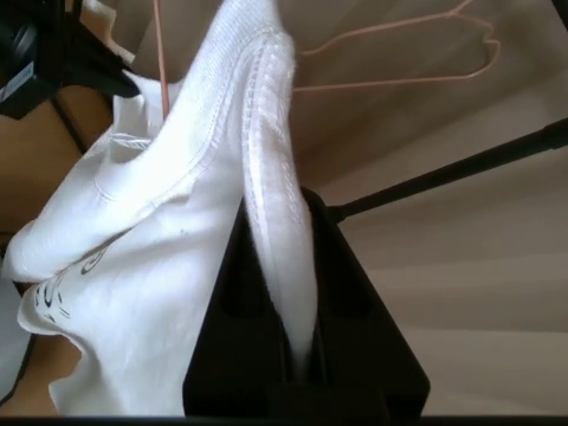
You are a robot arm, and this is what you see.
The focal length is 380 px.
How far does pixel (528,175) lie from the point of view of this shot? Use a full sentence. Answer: In this image, the depth of pixel (528,175) is roughly 62.5 cm.
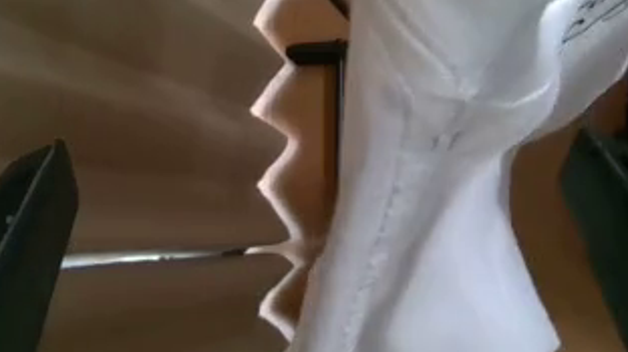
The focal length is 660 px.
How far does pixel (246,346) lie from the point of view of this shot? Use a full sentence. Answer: In this image, the depth of pixel (246,346) is roughly 120.6 cm.
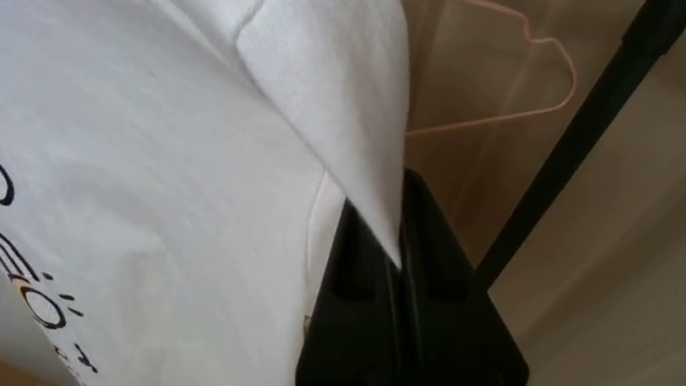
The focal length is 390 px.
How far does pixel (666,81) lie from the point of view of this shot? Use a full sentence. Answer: In this image, the depth of pixel (666,81) is roughly 37.4 cm.
